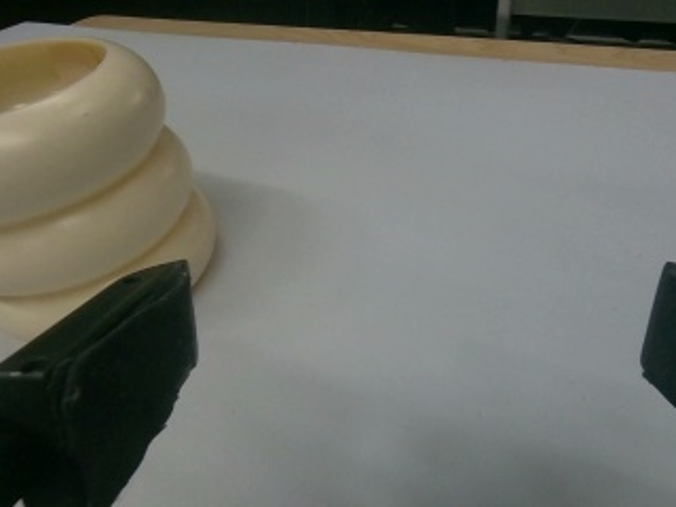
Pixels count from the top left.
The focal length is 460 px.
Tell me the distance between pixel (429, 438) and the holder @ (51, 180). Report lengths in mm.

150 mm

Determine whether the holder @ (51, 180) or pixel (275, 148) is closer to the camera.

The holder @ (51, 180)

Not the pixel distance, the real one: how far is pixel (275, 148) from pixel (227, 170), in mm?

35 mm

